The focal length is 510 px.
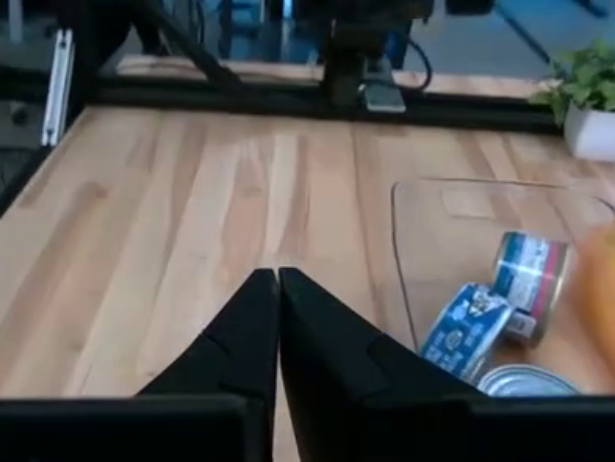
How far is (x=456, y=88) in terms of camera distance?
80.8cm

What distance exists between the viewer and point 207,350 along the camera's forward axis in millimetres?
68

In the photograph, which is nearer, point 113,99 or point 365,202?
point 365,202

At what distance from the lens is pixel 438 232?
21.33 inches

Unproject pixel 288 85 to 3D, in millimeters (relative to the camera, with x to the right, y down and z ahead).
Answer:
(-29, -209, 726)

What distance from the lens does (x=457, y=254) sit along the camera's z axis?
1.694ft

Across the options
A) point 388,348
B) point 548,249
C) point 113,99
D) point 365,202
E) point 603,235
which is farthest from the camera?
point 113,99

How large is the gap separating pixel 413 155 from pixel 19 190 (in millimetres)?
469

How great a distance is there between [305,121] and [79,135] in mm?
304

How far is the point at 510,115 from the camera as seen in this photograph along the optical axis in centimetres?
72.8

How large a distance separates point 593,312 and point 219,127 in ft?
1.504

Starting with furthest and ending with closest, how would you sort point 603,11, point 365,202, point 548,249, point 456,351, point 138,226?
1. point 603,11
2. point 365,202
3. point 138,226
4. point 548,249
5. point 456,351

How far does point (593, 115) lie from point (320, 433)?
0.668 meters

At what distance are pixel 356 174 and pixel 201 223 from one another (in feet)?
0.656

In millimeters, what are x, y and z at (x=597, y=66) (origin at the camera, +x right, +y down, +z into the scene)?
(324, -186, 613)

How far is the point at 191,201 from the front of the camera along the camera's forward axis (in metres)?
0.540

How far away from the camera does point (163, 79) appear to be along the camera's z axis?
0.734 meters

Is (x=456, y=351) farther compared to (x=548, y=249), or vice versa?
(x=548, y=249)

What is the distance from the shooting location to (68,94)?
2.031 feet

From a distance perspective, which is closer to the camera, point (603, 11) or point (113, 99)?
point (113, 99)

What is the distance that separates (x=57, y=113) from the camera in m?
0.606

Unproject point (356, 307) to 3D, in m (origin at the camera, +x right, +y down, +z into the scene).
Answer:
(0.040, 0.065, 0.450)

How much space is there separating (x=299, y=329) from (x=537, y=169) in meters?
0.638
